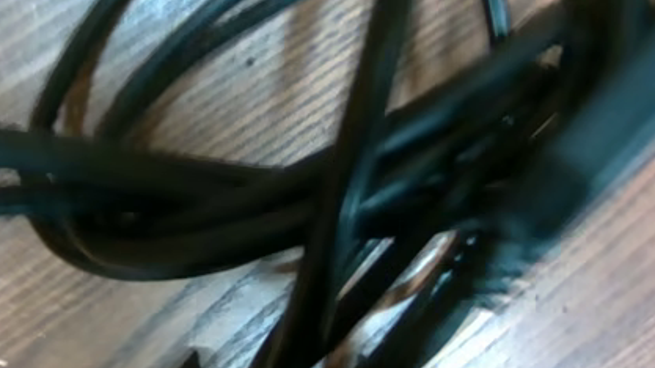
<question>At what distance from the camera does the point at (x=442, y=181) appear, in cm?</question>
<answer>approx. 6.6cm</answer>
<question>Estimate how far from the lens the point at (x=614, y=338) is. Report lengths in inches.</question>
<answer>approx. 7.1in</answer>
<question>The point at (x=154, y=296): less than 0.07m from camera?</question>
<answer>no</answer>
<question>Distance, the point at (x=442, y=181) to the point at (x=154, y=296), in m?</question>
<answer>approx. 0.100m</answer>
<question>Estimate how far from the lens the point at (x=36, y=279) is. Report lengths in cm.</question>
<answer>approx. 12.9cm</answer>
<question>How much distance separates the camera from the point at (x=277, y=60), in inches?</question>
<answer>approx. 5.2in</answer>
